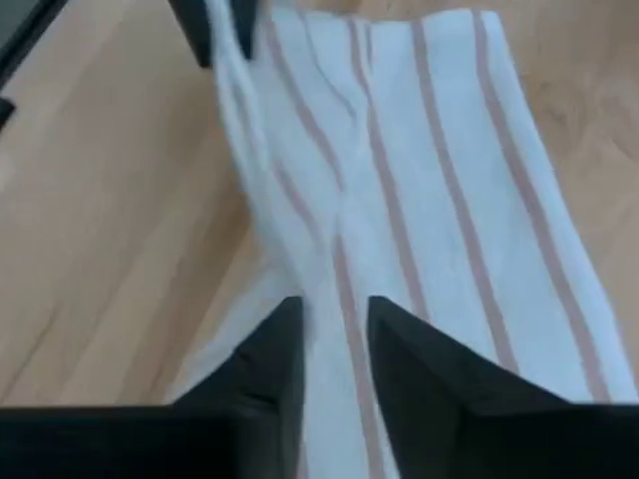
depth of pixel <304, 273> = 21.0 centimeters
depth of pixel <84, 29> = 26.9 centimeters
depth of pixel <278, 91> = 24.4 centimeters
depth of pixel <132, 61> = 26.0 centimeters
depth of pixel <622, 111> = 24.1 centimeters
depth of pixel <370, 72> = 25.1 centimeters
estimated depth of pixel <487, 375> = 7.0 centimeters
